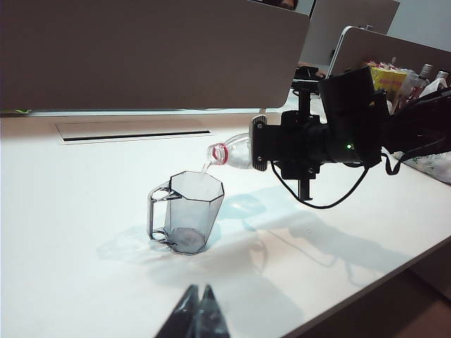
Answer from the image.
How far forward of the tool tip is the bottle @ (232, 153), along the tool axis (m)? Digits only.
0.382
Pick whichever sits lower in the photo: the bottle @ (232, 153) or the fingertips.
the fingertips
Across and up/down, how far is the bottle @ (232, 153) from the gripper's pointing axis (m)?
right by 0.008 and down by 0.138
